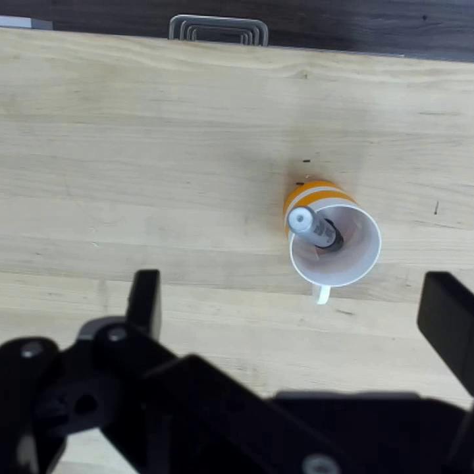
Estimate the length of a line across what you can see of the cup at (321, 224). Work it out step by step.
True size ≈ 9.7 cm
Endpoints: (299, 187), (356, 280)
Apparent size = √((356 - 299)² + (280 - 187)²) = 109 px
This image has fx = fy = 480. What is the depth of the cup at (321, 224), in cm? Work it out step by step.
Depth = focal length · true size / apparent size = 480 · 9.7 / 109 = 42.7 cm
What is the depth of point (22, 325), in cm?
52.3
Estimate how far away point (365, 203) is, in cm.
45.8
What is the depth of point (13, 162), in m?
0.46
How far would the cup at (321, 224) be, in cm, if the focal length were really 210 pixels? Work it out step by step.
Depth = focal length · true size / apparent size = 210 · 9.7 / 109 = 18.7 cm
